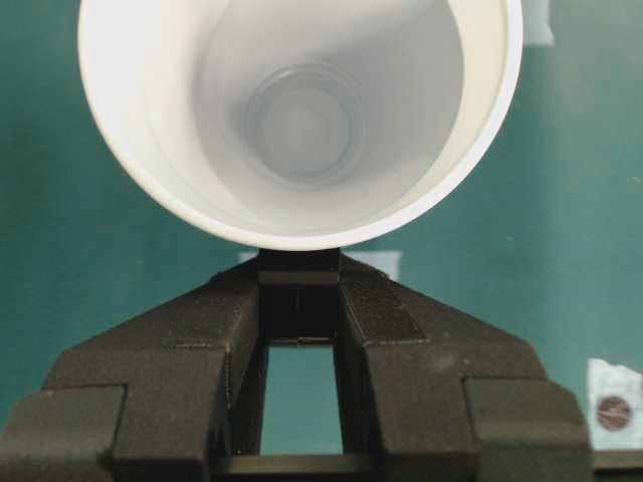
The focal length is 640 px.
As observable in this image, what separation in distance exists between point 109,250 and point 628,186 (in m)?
0.173

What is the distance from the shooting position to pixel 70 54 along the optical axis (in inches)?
8.77

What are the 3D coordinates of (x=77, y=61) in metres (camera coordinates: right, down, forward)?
(-0.081, -0.061, 0.222)

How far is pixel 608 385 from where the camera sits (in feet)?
0.661

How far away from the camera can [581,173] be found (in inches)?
8.20

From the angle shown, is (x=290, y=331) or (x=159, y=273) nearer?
(x=290, y=331)

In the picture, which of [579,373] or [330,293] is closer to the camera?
[330,293]

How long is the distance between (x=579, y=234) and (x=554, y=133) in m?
0.034

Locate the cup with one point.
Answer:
[302,121]

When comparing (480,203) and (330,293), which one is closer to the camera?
(330,293)

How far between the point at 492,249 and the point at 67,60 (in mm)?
159

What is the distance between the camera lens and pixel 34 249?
21.7 cm

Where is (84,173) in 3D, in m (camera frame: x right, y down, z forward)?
(-0.077, -0.022, 0.219)

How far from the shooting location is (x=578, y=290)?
20.5 centimetres

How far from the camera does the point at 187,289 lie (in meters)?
0.212

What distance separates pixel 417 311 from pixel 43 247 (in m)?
0.157

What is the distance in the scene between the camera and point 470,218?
0.686 feet

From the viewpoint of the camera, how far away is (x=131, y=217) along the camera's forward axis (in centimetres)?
21.6
